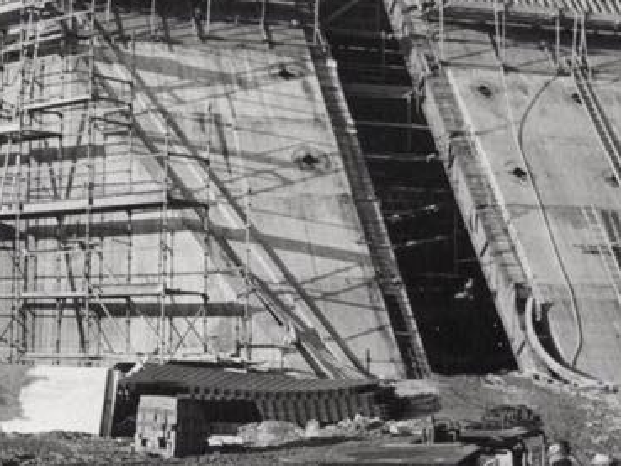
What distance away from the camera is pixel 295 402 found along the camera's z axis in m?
20.0

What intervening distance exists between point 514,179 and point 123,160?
26.1 ft

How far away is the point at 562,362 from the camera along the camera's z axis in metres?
24.7

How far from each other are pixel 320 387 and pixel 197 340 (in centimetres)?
472

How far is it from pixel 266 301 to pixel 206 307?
45.1 inches

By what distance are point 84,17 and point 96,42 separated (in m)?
0.56

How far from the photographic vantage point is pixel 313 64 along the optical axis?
2805 centimetres

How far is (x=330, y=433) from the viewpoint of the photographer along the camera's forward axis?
1880 centimetres

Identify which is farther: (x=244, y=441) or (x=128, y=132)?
(x=128, y=132)

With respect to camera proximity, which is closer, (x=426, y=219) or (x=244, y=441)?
(x=244, y=441)

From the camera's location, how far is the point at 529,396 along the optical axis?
21.7 meters

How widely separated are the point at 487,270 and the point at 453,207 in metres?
4.15

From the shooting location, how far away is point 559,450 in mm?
16001

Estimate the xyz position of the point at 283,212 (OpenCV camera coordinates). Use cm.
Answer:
(-53, -39, 2551)

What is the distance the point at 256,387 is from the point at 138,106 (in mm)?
8400

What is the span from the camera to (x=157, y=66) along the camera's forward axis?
26773mm

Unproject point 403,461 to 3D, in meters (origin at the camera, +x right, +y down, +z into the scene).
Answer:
(0.61, 1.52, 8.58)

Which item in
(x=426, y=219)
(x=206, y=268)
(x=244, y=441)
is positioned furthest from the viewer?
(x=426, y=219)

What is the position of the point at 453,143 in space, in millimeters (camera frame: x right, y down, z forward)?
(2964, -1843, 27256)

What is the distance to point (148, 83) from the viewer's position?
2644 cm

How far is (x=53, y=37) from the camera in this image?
2670cm

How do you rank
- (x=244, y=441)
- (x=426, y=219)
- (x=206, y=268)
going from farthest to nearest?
1. (x=426, y=219)
2. (x=206, y=268)
3. (x=244, y=441)

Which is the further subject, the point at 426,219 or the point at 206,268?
the point at 426,219
